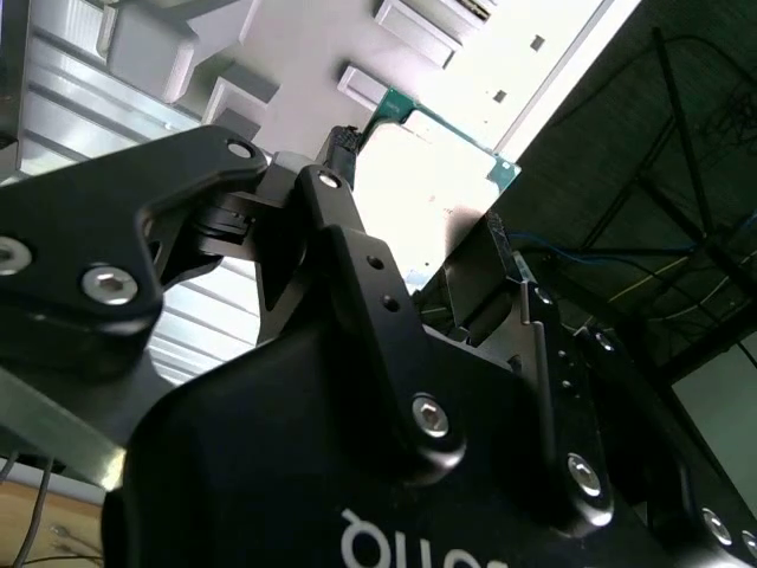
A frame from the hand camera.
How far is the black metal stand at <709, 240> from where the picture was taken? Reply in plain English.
As far as I can tell, the black metal stand at <709, 240> is 0.940 meters from the camera.
